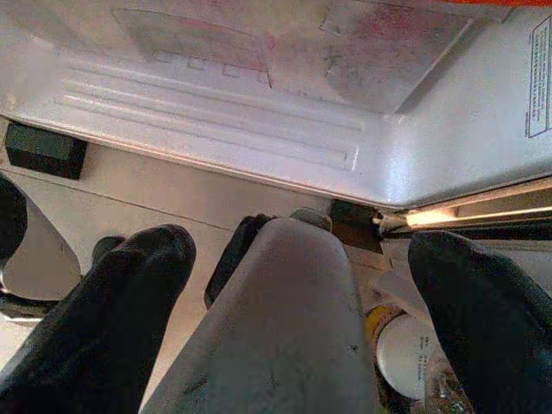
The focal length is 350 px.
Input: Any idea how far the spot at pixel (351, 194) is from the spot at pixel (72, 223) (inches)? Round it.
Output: ~18 in
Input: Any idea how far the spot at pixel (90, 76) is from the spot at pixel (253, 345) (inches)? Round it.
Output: ~18 in
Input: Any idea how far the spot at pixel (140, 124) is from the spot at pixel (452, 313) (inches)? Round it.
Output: ~18 in
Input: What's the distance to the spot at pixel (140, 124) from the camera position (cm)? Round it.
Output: ~45 cm
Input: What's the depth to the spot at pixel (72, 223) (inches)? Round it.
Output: ~22 in
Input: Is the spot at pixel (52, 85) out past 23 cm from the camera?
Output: Yes
